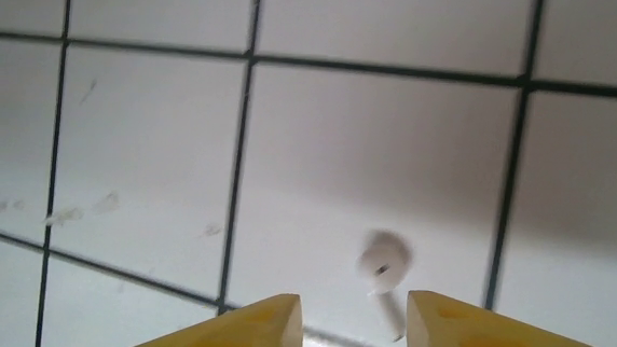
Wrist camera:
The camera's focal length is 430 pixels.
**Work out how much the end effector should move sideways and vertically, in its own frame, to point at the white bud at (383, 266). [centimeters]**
1.1 cm right, then 2.9 cm down.

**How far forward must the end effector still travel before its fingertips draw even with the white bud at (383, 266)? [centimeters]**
4.9 cm.

